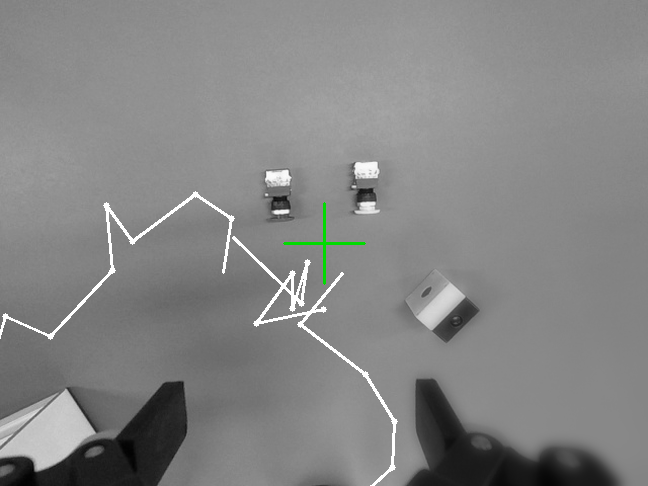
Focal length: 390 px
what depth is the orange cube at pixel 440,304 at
56.9 cm.

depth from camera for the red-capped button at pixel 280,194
57.6 cm.

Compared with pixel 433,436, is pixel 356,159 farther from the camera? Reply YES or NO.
YES.

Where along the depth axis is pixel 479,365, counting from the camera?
67.2 cm.

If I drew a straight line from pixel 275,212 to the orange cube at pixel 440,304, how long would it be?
27.6 cm.

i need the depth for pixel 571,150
59.6 cm.

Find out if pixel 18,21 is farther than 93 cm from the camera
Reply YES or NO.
NO.

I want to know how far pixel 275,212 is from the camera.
57.8 cm.

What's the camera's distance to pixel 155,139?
57.6 cm.

